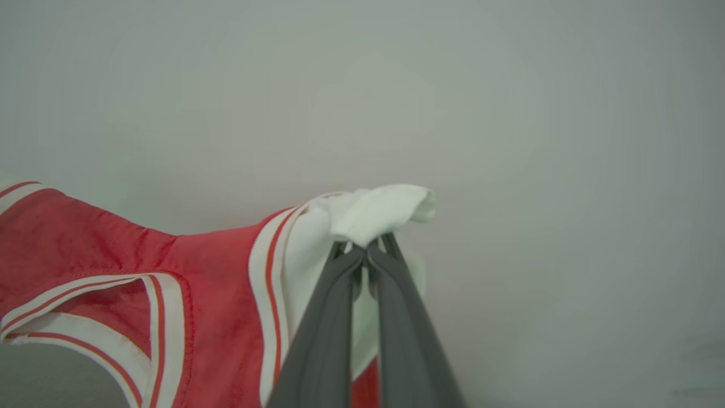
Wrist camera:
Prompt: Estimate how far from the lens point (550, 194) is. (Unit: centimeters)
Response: 27.5 cm.

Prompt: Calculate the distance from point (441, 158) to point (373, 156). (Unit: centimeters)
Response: 6.9 cm.

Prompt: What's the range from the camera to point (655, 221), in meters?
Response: 0.265 m.

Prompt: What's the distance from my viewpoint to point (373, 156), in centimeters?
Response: 29.2 cm.

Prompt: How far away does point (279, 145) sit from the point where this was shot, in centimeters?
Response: 31.5 cm.

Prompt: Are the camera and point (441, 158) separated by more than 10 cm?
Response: Yep.

